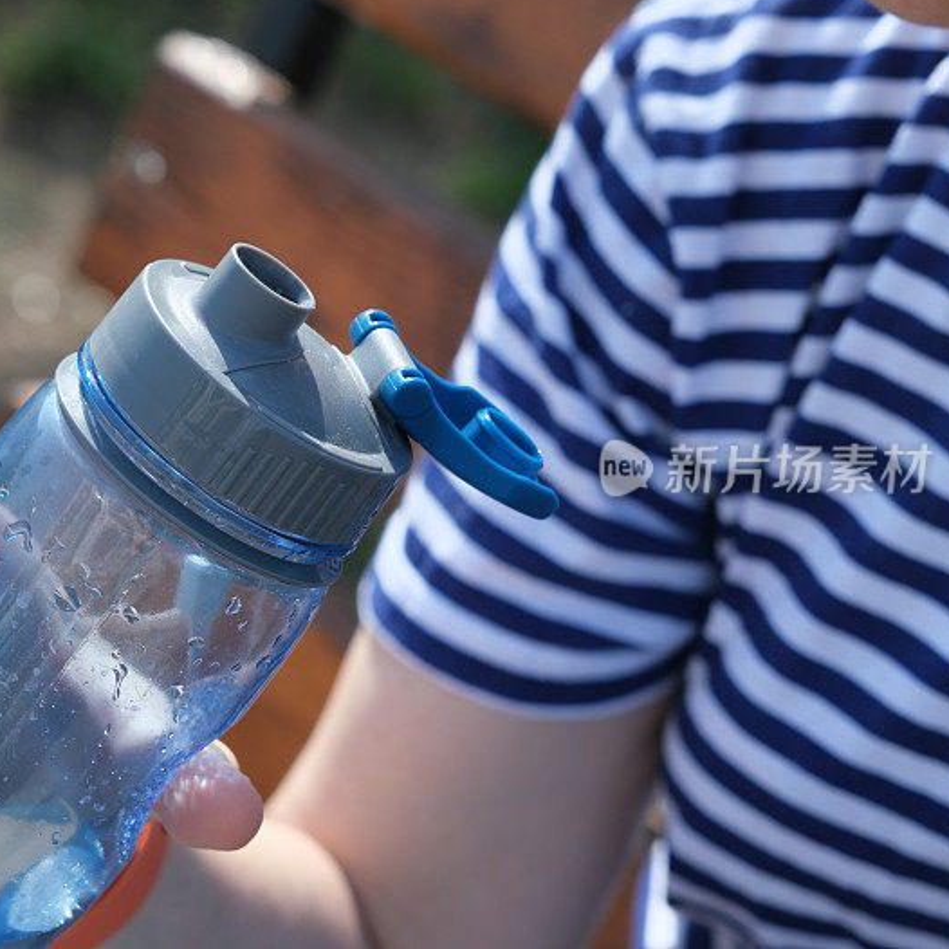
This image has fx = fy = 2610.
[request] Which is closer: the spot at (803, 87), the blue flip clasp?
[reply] blue flip clasp
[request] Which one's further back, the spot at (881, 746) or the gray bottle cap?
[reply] spot at (881, 746)
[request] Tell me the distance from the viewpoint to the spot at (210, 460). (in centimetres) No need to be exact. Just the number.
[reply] 47
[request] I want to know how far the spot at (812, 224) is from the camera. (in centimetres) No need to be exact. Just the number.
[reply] 62
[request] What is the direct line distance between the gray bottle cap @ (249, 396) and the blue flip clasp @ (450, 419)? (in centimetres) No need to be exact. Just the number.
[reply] 5
